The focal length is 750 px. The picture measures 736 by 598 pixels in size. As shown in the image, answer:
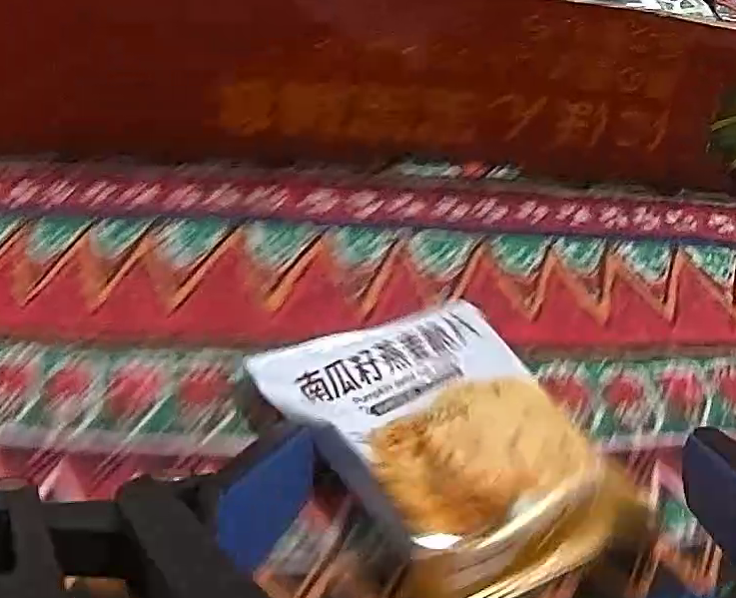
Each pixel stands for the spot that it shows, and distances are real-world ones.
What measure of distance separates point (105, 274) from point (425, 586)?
4.84 inches

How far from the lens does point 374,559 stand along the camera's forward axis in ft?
0.49

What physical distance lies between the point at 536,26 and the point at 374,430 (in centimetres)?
12.9

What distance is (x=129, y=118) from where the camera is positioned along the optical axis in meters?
0.23

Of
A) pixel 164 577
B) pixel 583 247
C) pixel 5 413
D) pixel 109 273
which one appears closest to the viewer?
pixel 164 577

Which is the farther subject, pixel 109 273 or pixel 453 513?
pixel 109 273

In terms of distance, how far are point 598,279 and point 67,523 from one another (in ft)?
0.56

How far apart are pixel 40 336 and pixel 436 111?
5.41 inches

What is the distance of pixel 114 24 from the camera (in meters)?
0.20

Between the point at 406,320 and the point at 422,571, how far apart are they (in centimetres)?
6.9

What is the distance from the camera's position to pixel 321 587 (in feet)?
0.48

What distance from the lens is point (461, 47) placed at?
0.21m

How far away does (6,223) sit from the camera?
214mm

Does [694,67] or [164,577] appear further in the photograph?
[694,67]

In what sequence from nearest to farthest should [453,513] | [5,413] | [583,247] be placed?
[453,513] → [5,413] → [583,247]

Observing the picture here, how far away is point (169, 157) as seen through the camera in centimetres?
24.2

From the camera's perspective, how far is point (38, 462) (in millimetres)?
159

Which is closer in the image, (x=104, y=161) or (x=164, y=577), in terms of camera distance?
(x=164, y=577)

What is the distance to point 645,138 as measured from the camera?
24.1 cm

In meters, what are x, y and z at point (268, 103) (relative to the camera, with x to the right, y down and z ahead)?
(-0.032, -0.060, 0.228)

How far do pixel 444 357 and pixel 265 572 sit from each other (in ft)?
0.22

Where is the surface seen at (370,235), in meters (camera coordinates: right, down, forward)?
(0.001, -0.019, 0.224)

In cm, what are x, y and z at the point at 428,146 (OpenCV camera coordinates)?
(2.0, -5.0, 24.2)
